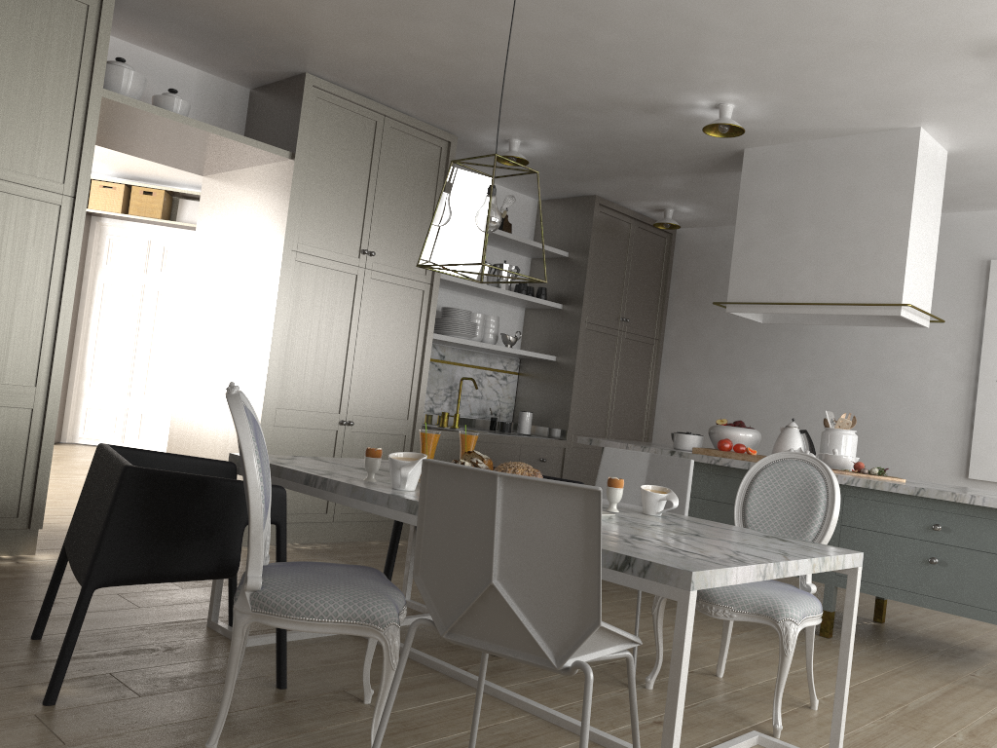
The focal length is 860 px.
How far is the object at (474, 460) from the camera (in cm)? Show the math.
Opposite edges: (460, 459), (493, 466)
Actual span: about 11.0 cm
Apparent span = sqrt((493 - 460)^2 + (466 - 459)^2) = 34 px
Distance = focal length * actual span / apparent span = 860 * 11.0 / 34 = 278.2 cm
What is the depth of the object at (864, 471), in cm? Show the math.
Opposite edges: (835, 471), (887, 474)
Actual span: about 23.9 cm
Apparent span = sqrt((887 - 835)^2 + (474 - 471)^2) = 52 px
Distance = focal length * actual span / apparent span = 860 * 23.9 / 52 = 395.3 cm
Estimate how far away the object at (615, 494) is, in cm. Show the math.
Opposite edges: (615, 476), (614, 512)
Actual span: about 10.5 cm
Apparent span = sqrt((615 - 614)^2 + (512 - 476)^2) = 36 px
Distance = focal length * actual span / apparent span = 860 * 10.5 / 36 = 250.8 cm
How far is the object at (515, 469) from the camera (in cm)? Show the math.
Opposite edges: (494, 467), (542, 474)
Actual span: about 14.9 cm
Apparent span = sqrt((542 - 494)^2 + (474 - 467)^2) = 49 px
Distance = focal length * actual span / apparent span = 860 * 14.9 / 49 = 261.5 cm
